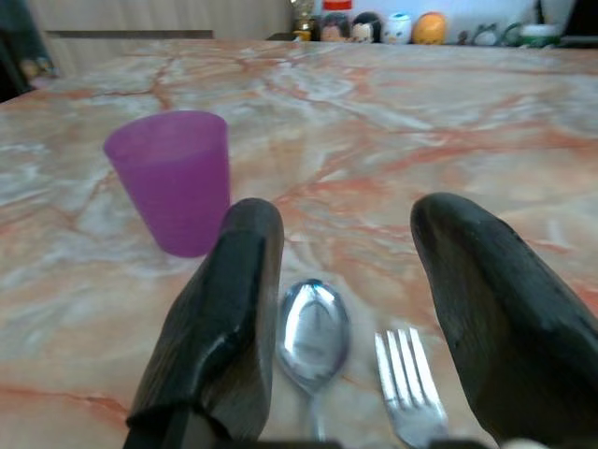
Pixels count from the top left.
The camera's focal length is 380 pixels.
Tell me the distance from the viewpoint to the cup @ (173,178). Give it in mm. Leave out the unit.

207

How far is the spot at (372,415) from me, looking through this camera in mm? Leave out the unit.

167

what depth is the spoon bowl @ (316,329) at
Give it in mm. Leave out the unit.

196

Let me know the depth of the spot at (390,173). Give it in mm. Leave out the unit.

331

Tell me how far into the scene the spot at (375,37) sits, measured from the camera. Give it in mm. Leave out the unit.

1276

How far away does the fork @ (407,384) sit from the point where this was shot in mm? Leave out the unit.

178

